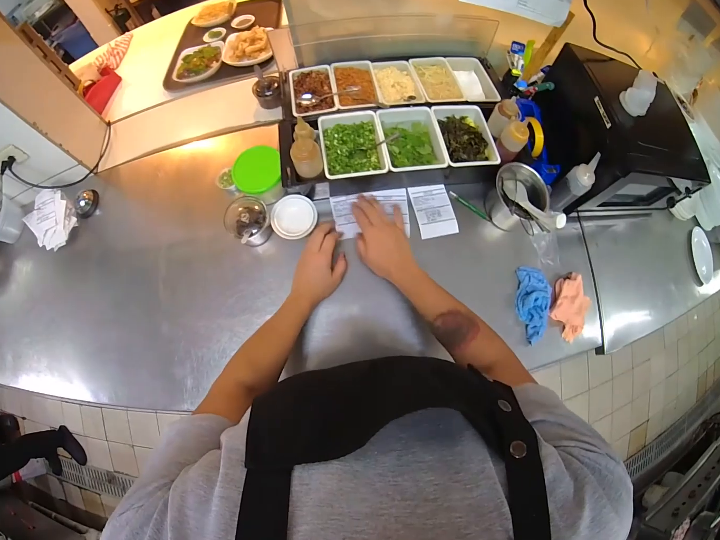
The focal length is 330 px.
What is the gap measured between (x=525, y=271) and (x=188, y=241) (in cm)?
69.1

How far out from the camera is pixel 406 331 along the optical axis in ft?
1.98

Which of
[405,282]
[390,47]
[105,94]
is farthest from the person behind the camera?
[105,94]

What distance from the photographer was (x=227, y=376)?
1.179 ft

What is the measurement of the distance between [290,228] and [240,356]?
0.904 ft

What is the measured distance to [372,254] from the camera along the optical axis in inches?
21.54

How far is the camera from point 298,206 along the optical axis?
59.4cm

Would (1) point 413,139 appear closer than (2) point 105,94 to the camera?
Yes

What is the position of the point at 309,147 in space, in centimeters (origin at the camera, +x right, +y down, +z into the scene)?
(-7.6, -19.4, 48.8)

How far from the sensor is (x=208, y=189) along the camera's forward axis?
0.64 metres

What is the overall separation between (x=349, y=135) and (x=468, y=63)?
357 mm

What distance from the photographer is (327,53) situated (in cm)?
60.5

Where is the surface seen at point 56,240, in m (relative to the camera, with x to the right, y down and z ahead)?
(-0.769, -0.074, 0.560)

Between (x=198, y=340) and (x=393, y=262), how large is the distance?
1.298 ft

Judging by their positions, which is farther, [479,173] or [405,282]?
[479,173]

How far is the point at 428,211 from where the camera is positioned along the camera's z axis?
624mm

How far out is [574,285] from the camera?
1.858 feet

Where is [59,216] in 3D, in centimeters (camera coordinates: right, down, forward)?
(-73.9, -13.4, 54.4)

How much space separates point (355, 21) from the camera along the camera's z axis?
53.1 cm

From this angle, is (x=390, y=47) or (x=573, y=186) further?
(x=390, y=47)

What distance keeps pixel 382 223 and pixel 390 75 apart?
343mm

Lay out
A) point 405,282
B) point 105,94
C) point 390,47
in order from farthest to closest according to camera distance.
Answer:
point 105,94, point 390,47, point 405,282

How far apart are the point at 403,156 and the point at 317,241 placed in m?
0.23
